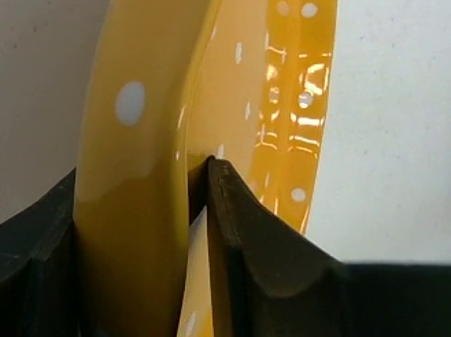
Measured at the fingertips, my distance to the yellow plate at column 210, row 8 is 7 cm.
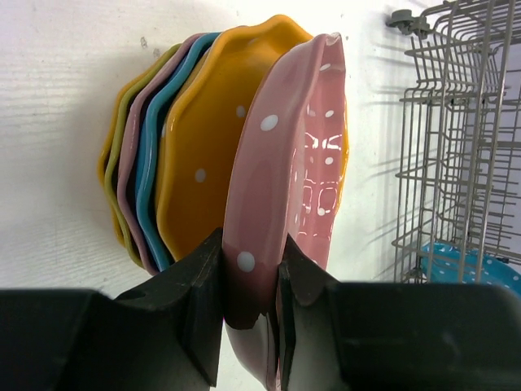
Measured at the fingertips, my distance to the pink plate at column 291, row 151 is 5 cm.
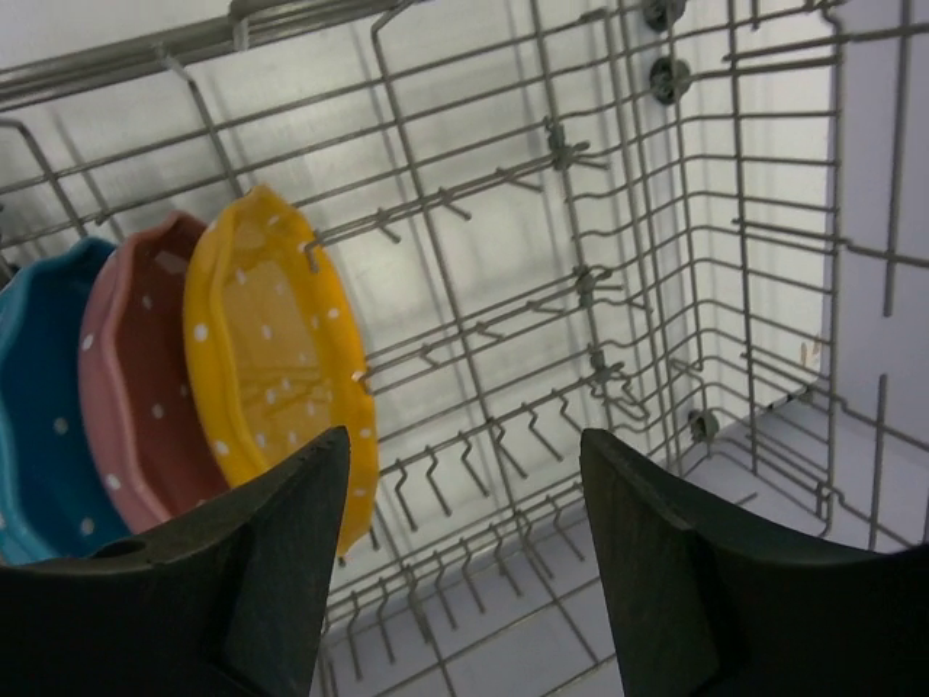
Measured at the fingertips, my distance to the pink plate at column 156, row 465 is 15 cm.
